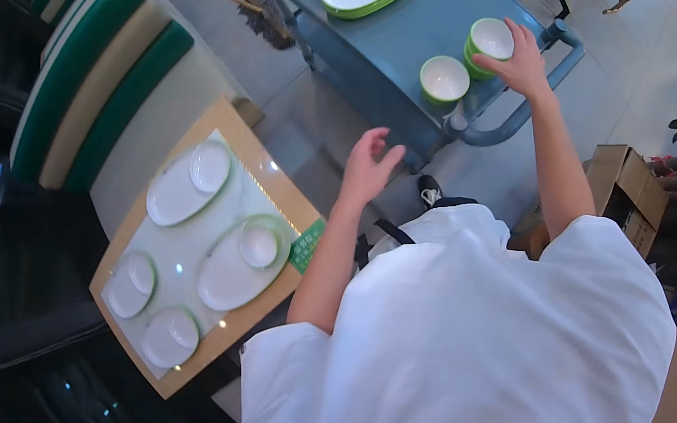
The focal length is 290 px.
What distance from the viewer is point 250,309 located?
781 mm

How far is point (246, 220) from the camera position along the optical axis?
78.2cm

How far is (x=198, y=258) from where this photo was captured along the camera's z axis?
78.2 centimetres

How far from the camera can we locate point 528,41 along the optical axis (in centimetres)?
35.1

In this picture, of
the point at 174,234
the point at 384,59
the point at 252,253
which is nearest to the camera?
the point at 384,59

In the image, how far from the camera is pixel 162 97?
111.1 cm

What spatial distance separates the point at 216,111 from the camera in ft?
2.640

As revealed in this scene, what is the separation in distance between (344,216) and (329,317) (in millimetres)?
152

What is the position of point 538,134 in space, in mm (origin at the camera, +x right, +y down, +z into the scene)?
(303, -115, 357)

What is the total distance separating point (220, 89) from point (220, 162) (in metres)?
0.507

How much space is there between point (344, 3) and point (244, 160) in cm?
50.3

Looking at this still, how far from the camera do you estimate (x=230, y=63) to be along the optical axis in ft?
5.413

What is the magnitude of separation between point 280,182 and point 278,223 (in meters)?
0.117

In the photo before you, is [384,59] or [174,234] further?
[174,234]

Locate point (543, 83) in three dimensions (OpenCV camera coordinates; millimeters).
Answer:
(303, -190, 328)

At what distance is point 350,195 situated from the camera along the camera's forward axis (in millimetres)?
447

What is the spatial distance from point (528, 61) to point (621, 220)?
0.883 m

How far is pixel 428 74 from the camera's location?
0.548m

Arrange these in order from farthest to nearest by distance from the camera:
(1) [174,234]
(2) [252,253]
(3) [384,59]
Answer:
1. (1) [174,234]
2. (2) [252,253]
3. (3) [384,59]

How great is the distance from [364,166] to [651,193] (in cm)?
115.7

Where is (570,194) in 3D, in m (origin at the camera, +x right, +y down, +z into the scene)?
(0.324, -0.017, 0.315)
